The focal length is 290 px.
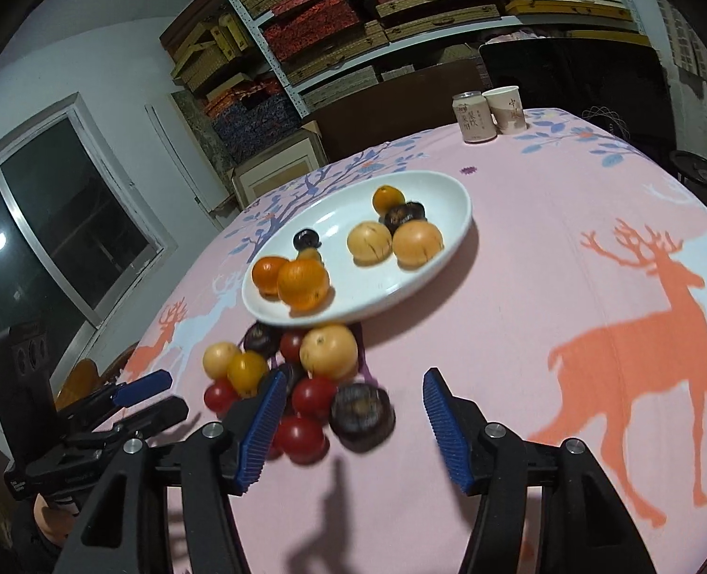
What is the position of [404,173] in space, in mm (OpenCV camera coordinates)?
(66, -148, 350)

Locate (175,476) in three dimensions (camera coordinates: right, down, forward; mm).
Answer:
(-53, 54, 59)

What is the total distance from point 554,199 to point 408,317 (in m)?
0.203

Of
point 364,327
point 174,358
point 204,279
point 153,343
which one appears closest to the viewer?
point 364,327

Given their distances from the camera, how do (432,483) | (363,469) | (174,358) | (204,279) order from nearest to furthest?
(432,483) → (363,469) → (174,358) → (204,279)

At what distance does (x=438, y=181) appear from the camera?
30.3 cm

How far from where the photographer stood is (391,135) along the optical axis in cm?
123.6

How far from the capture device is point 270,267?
0.927 ft

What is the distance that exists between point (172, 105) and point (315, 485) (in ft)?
6.346

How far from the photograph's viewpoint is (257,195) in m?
1.575

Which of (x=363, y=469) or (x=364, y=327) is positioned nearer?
(x=363, y=469)

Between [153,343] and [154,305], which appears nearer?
[153,343]

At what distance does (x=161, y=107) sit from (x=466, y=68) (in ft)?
5.298

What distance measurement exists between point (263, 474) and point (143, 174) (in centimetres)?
161.1

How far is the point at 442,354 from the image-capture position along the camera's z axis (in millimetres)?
181

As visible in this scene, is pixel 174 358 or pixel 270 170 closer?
pixel 174 358

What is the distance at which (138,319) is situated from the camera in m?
1.110

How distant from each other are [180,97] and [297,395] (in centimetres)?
194.5

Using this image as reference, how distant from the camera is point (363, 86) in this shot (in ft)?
3.821

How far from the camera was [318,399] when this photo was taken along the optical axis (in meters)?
0.169

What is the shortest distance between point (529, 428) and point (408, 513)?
3.02 inches

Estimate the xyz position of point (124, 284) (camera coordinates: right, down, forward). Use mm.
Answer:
(-1142, -27, 1115)

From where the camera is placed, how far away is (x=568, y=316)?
15.1cm
